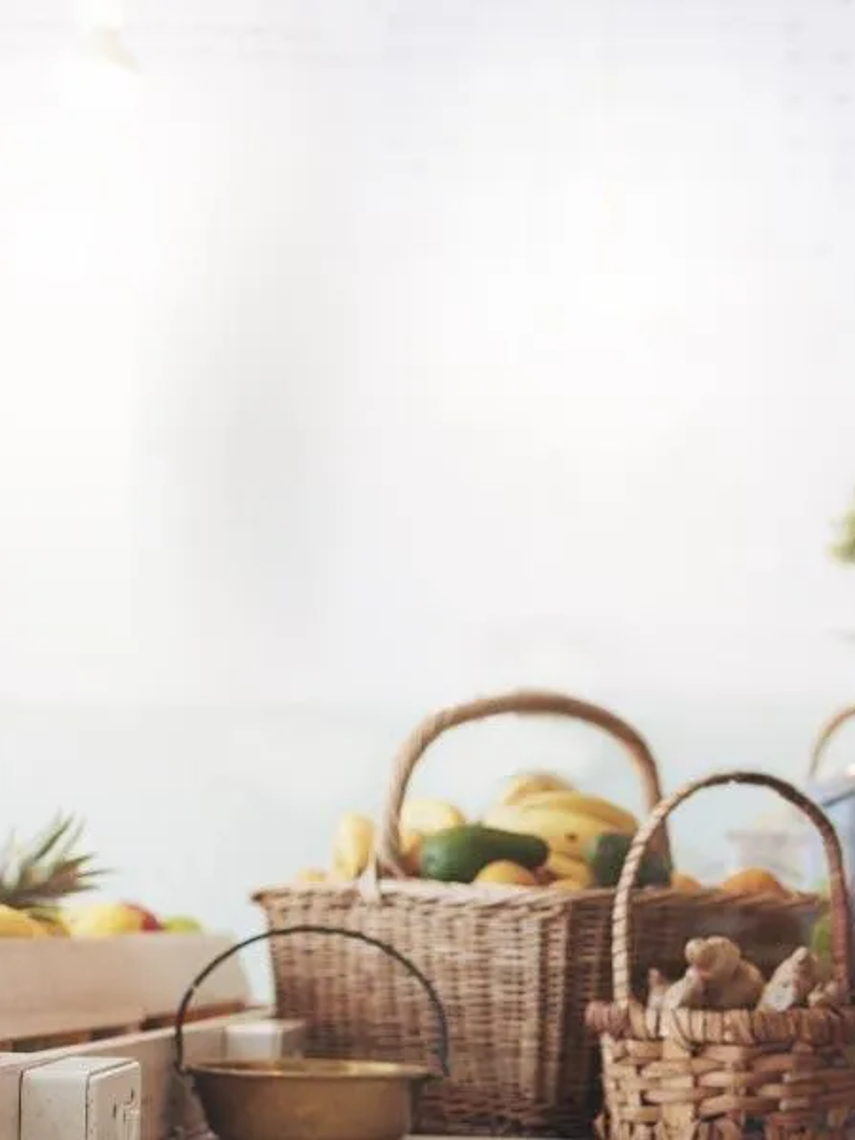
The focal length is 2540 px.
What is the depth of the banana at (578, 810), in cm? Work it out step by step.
Edges: (516, 807), (635, 816)
True size ≈ 9.9 cm
Size in pixels = √((635 - 516)² + (816 - 807)²) = 119 px
Depth = focal length × true size / size in pixels = 2540 × 9.9 / 119 = 211.3 cm
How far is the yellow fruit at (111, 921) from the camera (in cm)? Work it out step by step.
Edges: (64, 929), (158, 919)
True size ≈ 8.1 cm
Size in pixels = √((158 - 64)² + (929 - 919)²) = 95 px
Depth = focal length × true size / size in pixels = 2540 × 8.1 / 95 = 216.6 cm
